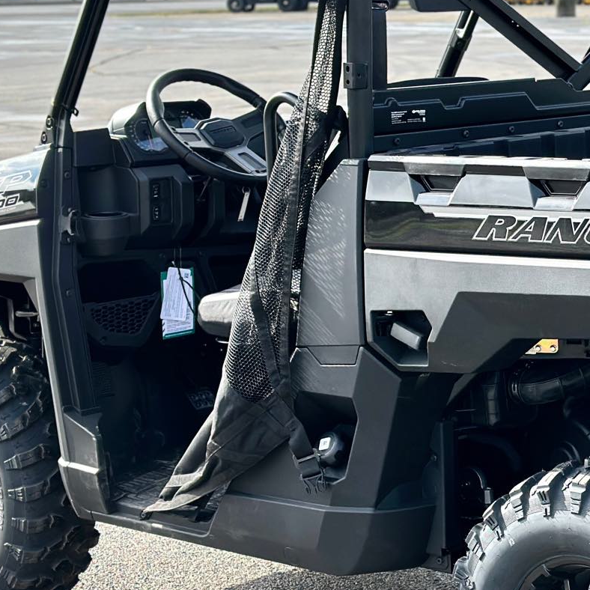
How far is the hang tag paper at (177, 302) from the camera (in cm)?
456.2
